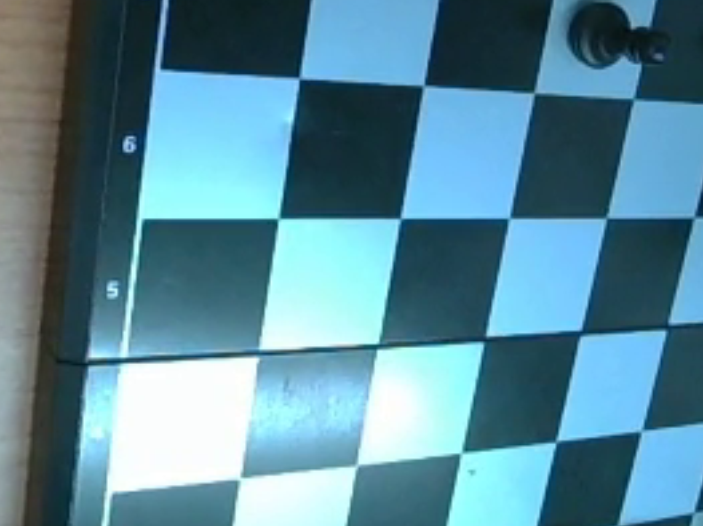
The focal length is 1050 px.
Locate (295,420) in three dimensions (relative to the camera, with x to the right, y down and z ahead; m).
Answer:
(-0.014, 0.037, 0.254)

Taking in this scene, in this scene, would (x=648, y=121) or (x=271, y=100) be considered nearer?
(x=271, y=100)

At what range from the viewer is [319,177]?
0.232 meters

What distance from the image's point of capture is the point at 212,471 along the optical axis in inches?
9.74

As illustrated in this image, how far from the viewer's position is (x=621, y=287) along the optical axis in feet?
0.953

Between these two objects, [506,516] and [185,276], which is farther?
[506,516]

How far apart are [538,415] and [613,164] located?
71 millimetres

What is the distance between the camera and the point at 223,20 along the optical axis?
208 mm

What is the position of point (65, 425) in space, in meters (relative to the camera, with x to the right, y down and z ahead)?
(-0.062, 0.035, 0.227)

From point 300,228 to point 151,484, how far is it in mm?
68

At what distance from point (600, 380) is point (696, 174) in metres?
0.062

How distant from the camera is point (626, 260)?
0.943ft

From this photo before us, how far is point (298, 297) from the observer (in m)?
0.241

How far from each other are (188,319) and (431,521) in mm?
98

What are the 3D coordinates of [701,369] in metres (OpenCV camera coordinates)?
(0.101, 0.030, 0.319)

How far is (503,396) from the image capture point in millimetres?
284

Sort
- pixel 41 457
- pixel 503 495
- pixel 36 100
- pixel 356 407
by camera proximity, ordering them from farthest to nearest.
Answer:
1. pixel 503 495
2. pixel 356 407
3. pixel 41 457
4. pixel 36 100

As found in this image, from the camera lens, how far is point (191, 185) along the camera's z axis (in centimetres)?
21.8

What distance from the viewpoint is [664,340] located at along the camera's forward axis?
30.7 cm

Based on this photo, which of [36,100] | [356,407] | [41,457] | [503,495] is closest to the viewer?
[36,100]

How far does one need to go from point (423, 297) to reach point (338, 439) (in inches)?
1.59

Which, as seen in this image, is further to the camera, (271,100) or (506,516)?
(506,516)

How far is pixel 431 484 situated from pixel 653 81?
11.8cm
